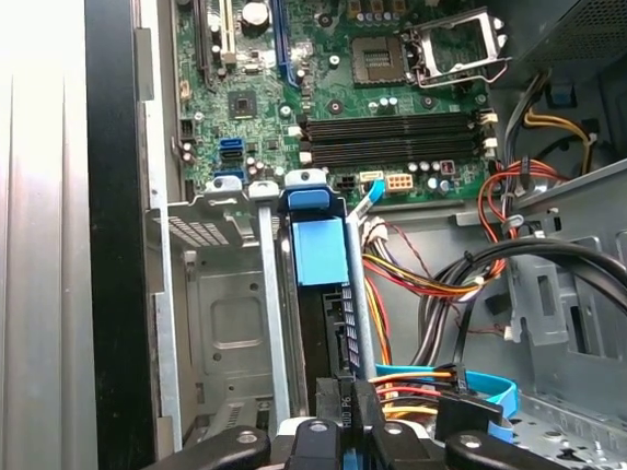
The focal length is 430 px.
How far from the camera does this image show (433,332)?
274 mm

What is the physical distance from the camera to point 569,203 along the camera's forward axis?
0.27m

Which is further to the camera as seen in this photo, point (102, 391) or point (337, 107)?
point (337, 107)

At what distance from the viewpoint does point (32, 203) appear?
330mm

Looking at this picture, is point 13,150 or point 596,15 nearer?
point 596,15

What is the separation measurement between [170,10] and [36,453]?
0.35 meters

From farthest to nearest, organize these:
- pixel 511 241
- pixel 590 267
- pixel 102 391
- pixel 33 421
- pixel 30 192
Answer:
1. pixel 30 192
2. pixel 33 421
3. pixel 511 241
4. pixel 590 267
5. pixel 102 391

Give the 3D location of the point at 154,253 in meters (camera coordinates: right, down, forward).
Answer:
(-0.060, 0.007, 0.163)

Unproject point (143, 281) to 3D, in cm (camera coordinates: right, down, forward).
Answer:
(-6.2, 1.7, 15.7)

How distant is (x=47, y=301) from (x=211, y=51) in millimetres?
229

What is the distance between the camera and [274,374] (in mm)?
175

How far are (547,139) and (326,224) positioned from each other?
27.3cm

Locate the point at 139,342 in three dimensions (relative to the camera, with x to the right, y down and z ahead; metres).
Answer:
(-0.062, 0.038, 0.153)

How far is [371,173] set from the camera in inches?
13.14

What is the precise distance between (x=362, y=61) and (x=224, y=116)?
0.12 m

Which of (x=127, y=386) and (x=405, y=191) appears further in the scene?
(x=405, y=191)

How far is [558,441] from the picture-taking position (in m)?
0.23

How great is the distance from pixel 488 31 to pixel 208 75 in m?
0.22

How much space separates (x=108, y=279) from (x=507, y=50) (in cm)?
33.0

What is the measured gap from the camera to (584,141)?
306 mm

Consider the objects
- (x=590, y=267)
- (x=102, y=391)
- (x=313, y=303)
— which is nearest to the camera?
(x=102, y=391)

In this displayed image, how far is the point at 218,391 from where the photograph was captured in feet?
1.04

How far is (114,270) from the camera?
0.16 meters
